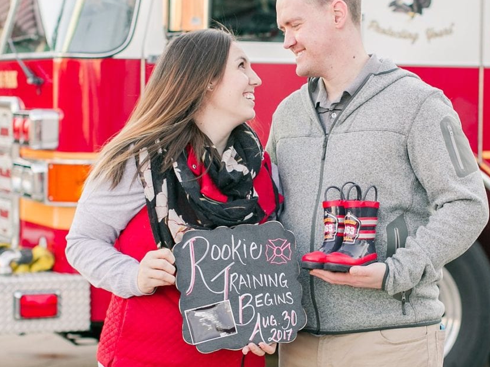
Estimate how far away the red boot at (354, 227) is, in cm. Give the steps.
Edge pixels: (356, 184), (335, 272)
Physical size ≈ 21.5 cm
Apparent size = sqrt((356 - 335)^2 + (272 - 184)^2) = 90 px
Focal length ≈ 1190 px
Distance from the camera = focal length * physical size / apparent size = 1190 * 21.5 / 90 = 284.3 cm
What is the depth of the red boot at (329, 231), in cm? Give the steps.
Edge pixels: (346, 182), (316, 268)
Physical size ≈ 21.9 cm
Apparent size = sqrt((346 - 316)^2 + (268 - 182)^2) = 91 px
Distance from the camera = focal length * physical size / apparent size = 1190 * 21.9 / 91 = 286.4 cm
